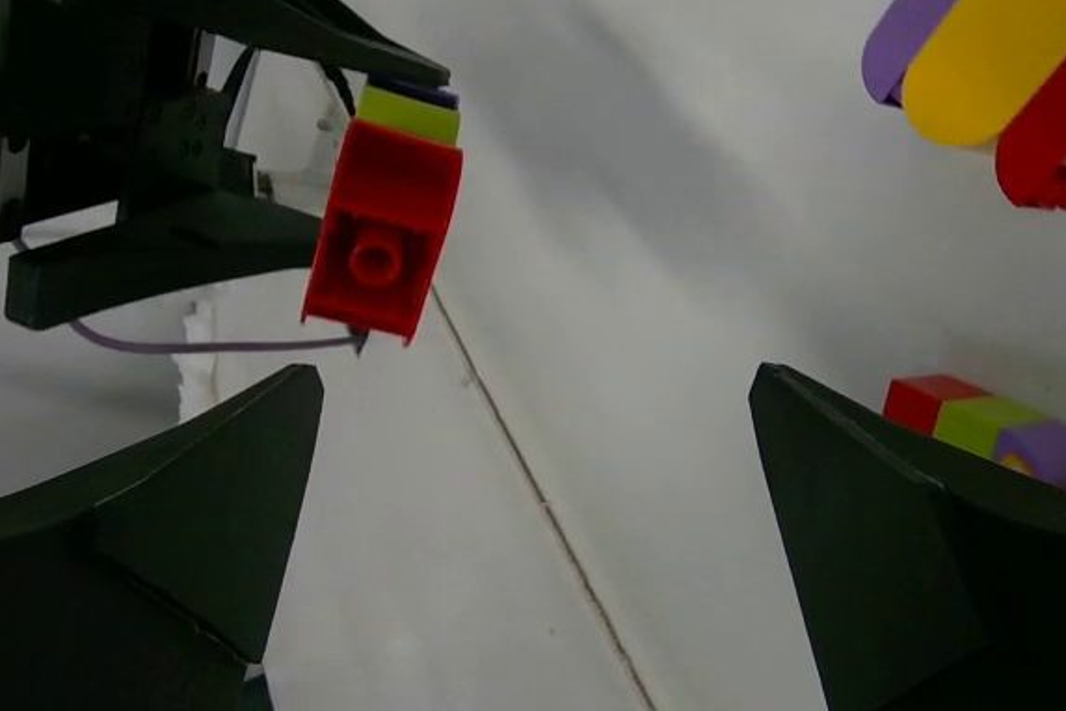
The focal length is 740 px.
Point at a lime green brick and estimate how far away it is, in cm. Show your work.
Position in the image: (389, 110)
Edges: (362, 101), (458, 130)
Size in the image = √((458 - 362)² + (130 - 101)²) = 100 px
Physical size ≈ 3.1 cm
Distance from the camera = focal length · physical size / size in the image = 740 · 3.1 / 100 = 22.9 cm
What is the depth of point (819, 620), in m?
0.115
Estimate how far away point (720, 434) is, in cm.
34.3
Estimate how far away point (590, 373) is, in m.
0.414
